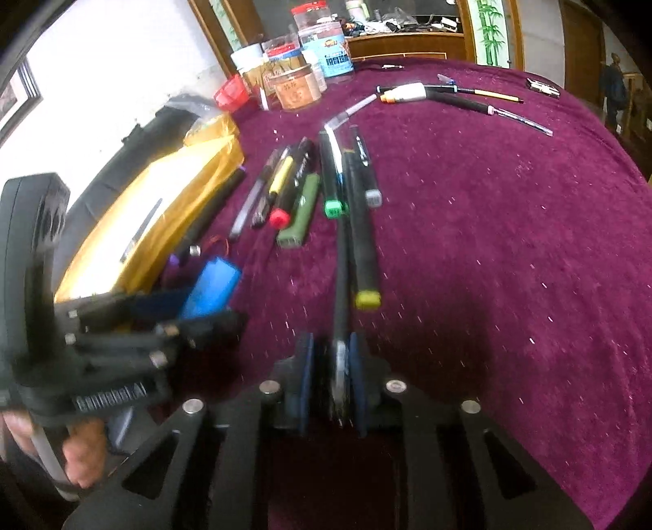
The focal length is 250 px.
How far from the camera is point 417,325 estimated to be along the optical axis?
129 millimetres

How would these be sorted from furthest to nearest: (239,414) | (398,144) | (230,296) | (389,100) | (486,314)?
(389,100), (398,144), (230,296), (486,314), (239,414)

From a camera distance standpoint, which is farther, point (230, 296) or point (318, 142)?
point (318, 142)

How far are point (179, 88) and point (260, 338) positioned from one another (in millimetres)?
1874

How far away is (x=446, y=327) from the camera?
12.3 cm

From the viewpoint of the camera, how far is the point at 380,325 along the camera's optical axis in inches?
5.34

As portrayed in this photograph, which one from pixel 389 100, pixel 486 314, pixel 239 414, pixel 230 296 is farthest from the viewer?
pixel 389 100

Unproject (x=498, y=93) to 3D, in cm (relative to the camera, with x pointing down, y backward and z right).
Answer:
(-31.9, -27.2, 30.3)

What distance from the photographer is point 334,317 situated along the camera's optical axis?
13.4 centimetres

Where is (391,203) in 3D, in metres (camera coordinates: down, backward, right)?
(-0.056, -0.187, 0.051)

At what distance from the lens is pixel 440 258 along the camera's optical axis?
14.7 cm

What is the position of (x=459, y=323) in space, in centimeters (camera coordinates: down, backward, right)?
(2.6, -12.1, 7.3)

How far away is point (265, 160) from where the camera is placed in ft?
0.99

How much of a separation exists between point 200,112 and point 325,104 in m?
1.12

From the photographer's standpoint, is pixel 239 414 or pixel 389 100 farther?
pixel 389 100

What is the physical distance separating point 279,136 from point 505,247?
1.111 ft

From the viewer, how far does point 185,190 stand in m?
0.23

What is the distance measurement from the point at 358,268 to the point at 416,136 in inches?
7.66

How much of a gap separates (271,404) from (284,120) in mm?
445

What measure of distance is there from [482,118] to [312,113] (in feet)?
0.89

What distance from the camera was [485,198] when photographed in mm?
163

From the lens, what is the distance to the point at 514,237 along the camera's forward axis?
0.14 m

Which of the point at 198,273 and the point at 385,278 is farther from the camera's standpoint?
the point at 198,273
